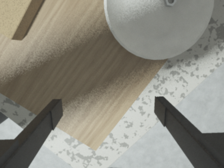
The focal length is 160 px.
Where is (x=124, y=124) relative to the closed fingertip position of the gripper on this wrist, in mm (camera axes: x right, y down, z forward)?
(23, 43, 105)

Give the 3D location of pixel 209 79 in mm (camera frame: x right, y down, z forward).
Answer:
(707, -32, 1181)

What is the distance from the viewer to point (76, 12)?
214 millimetres

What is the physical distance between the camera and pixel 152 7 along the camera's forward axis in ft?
0.706

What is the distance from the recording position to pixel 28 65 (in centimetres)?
22.5

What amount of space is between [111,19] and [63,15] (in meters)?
0.067

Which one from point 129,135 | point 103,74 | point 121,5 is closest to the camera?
point 121,5

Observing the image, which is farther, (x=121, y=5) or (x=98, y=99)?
(x=98, y=99)

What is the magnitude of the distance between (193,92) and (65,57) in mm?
1177

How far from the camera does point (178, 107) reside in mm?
1212

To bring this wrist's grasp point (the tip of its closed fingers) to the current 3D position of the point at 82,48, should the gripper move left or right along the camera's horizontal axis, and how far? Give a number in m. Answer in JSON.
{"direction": "left", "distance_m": 0.037}

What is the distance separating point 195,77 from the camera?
24.4 cm

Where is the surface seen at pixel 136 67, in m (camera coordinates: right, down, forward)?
(0.035, -0.024, 0.235)

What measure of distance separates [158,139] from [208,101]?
0.465 metres

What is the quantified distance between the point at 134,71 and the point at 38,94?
0.142m

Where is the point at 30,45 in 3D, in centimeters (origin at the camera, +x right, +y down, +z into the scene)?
(-11.0, -5.2, 21.9)

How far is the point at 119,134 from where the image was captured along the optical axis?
0.256m

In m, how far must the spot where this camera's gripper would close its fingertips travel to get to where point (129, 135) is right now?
0.131

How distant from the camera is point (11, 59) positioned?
0.222 metres

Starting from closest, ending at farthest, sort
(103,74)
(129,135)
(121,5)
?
1. (121,5)
2. (103,74)
3. (129,135)

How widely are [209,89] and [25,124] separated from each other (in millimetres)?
1278

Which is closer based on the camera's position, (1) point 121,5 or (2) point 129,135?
(1) point 121,5

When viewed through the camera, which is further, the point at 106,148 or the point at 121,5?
the point at 106,148

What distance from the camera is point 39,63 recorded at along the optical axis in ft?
0.739

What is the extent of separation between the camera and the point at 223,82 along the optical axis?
1191mm

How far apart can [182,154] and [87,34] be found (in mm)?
1391

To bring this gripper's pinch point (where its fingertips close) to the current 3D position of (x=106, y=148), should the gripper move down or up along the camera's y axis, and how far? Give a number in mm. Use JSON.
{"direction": "down", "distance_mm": 83}
